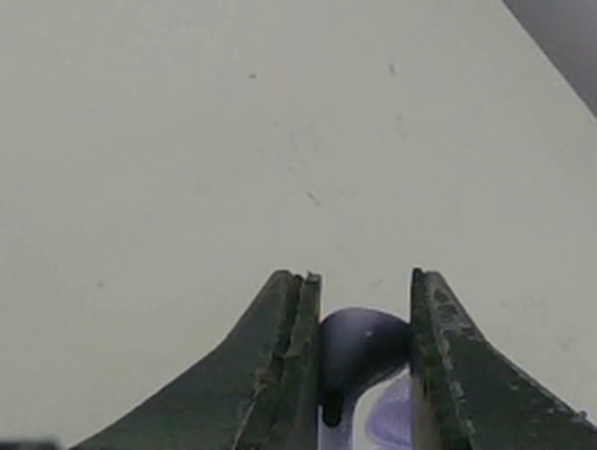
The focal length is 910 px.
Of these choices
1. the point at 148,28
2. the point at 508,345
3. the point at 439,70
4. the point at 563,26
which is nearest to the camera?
the point at 508,345

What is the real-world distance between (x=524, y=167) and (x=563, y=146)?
0.176 feet

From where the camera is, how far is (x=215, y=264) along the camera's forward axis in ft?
1.708

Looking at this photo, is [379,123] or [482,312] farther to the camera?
[379,123]

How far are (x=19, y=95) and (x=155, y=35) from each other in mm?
108

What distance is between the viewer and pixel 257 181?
56.6 cm

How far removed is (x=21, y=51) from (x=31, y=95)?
0.112 feet

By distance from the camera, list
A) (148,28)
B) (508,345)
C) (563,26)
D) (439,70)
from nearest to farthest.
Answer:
(508,345), (148,28), (439,70), (563,26)

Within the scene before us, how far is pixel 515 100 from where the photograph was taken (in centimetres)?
70.4

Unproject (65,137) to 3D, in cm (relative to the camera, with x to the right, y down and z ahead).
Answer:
(-13.4, -5.1, 53.4)

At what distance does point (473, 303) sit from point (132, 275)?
21.4cm

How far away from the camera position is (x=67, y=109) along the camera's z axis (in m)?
0.547

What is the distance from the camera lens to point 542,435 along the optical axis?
3.20 inches

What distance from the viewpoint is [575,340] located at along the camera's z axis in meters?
0.582

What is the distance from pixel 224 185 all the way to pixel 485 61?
27.8 cm

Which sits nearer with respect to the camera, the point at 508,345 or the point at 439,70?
the point at 508,345

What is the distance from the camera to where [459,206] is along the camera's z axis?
2.016 ft

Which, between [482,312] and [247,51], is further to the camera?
[247,51]

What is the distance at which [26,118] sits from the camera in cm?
53.2

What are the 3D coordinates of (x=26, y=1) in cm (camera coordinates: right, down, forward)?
(-17.2, -14.3, 58.2)

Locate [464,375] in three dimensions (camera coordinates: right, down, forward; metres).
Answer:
(0.018, 0.016, 0.098)

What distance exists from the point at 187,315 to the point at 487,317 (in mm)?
193

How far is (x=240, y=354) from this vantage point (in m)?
0.107
